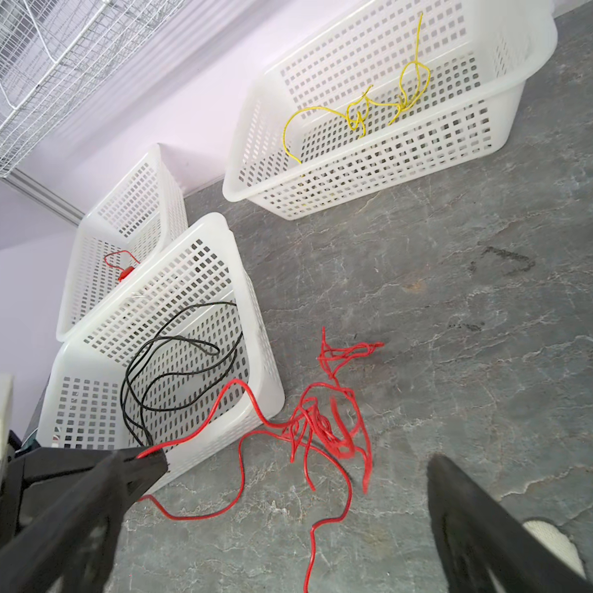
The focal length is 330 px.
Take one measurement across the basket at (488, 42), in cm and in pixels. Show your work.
Actual size ≈ 35.7 cm
Opposite edges: (232, 143), (556, 34)
Size in pixels = √((556 - 232)² + (143 - 34)²) = 342 px
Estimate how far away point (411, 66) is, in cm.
47.2
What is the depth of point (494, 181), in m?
0.341
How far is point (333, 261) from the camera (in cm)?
41.6
